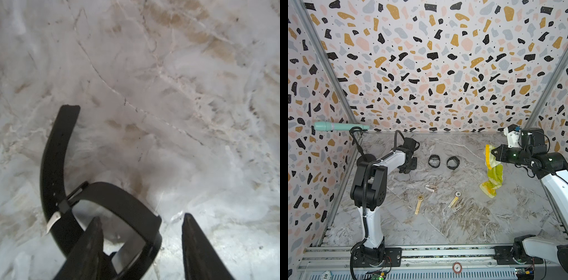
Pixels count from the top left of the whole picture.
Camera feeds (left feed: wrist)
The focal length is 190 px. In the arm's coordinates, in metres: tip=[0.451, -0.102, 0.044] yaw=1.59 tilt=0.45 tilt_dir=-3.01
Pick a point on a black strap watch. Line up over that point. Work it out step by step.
Black strap watch: pixel (53, 162)
Where the gripper would land: (141, 199)
Offset right in the picture ≈ -0.055 m
Offset up in the picture ≈ 0.024 m
Picture right, in the arm's axes = (cos(yaw), sin(yaw)) = (cos(1.59), sin(1.59)) = (-0.019, 1.000)
Picture up, in the arm's axes = (-sin(yaw), cos(yaw)) = (-1.000, -0.019)
Move = offset right × picture right + offset up × picture up = -0.055 × (-0.019, 1.000) + 0.024 × (-1.000, -0.019) = (-0.023, -0.055) m
Target = tip + move = (0.451, -0.102) + (-0.023, -0.055) = (0.428, -0.157) m
Distance to move = √((-0.023)² + (-0.055)²) = 0.060 m
Lined up before moving (within 0.02 m)? 0.060 ≥ 0.02, so no
